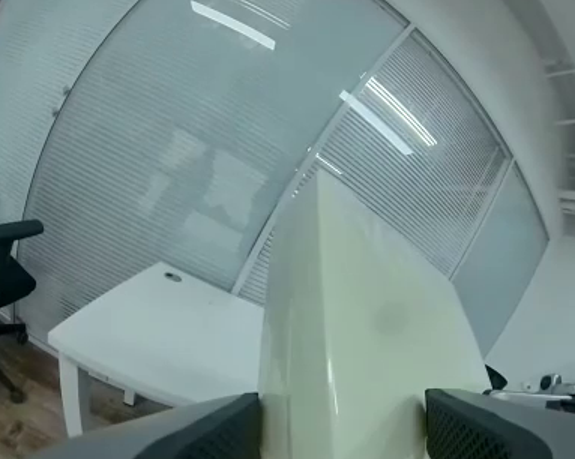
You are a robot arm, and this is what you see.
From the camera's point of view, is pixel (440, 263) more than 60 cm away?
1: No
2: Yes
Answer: 2
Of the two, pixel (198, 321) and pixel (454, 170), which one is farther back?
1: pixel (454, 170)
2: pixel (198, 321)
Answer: 1
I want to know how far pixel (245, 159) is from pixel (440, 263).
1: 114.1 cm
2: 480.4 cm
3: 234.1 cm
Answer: 1
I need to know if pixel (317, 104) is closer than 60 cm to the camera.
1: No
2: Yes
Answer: 1
